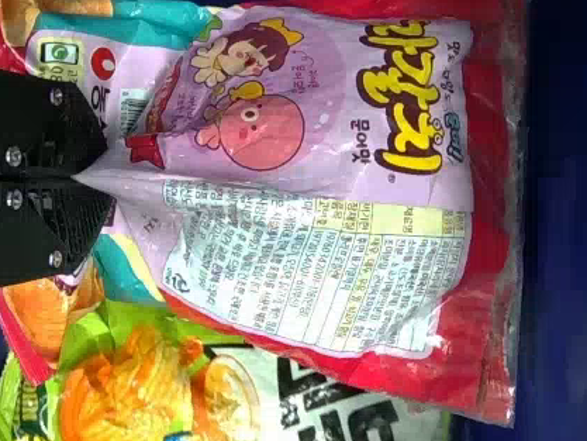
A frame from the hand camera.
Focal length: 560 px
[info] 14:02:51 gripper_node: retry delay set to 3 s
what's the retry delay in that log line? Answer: 3 s
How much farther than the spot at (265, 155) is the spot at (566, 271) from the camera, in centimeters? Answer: 5.9 centimeters.
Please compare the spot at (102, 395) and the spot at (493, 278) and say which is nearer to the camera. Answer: The spot at (493, 278).
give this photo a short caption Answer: gripper at colorful snack bags
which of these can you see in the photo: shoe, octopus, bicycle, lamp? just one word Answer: octopus
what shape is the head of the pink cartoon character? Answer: round, like a ball
